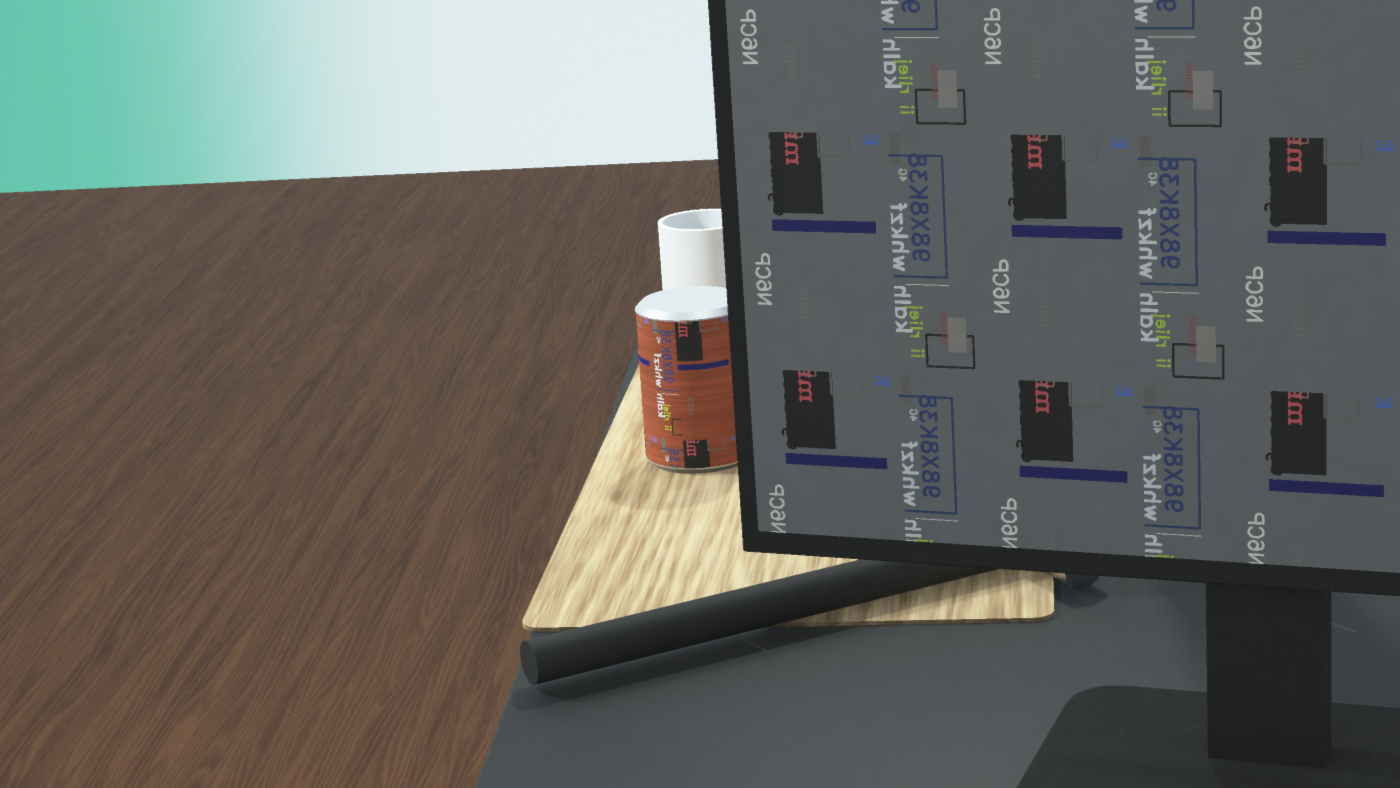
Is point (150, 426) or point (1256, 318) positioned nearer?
point (1256, 318)

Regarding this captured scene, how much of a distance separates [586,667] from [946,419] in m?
0.28

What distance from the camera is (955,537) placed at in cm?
133.1

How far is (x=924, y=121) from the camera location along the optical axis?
127.4 cm

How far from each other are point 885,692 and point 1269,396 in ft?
0.99

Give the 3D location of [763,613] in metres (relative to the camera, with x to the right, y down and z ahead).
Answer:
(0.035, 0.122, 1.530)

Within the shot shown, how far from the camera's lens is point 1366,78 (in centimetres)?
119.7

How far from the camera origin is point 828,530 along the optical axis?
1.35m

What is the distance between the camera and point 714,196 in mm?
6064

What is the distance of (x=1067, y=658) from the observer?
1483 mm

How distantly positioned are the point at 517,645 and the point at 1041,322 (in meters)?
2.39

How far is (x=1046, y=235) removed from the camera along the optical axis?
126.9cm

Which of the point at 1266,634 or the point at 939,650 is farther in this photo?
the point at 939,650

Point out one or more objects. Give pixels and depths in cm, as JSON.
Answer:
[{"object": "can", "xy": [686, 379], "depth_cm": 179.2}]

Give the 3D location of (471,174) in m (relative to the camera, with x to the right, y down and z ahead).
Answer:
(-0.535, -0.514, 6.452)

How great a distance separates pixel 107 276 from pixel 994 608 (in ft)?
14.46

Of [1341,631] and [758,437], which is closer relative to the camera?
[758,437]

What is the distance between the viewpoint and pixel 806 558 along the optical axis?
1.65m
